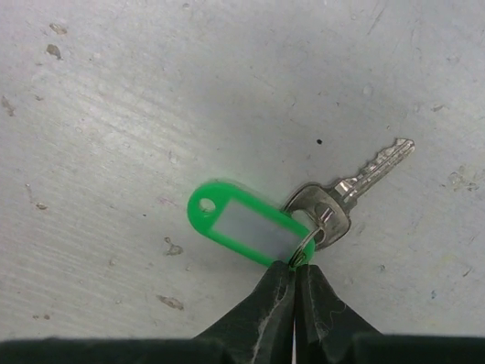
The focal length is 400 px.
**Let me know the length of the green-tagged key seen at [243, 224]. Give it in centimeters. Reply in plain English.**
Probably 4.3 centimeters.

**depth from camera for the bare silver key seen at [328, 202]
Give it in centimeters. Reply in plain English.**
Somewhere near 14.3 centimeters.

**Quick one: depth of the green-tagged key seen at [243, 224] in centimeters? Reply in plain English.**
The camera is 14.4 centimeters from the green-tagged key seen at [243, 224].

